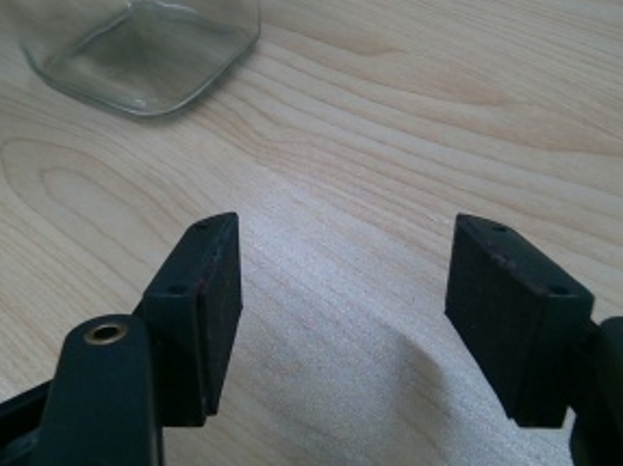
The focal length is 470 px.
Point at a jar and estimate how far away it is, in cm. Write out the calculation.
Position in the image: (133, 37)
Endpoints: (20, 45), (250, 45)
Size in pixels = 250 - 20 = 230 px
Physical size ≈ 9.3 cm
Distance = focal length · physical size / size in pixels = 470 · 9.3 / 230 = 19.0 cm
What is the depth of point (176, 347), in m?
0.072
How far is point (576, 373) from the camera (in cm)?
6.9
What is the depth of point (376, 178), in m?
0.150
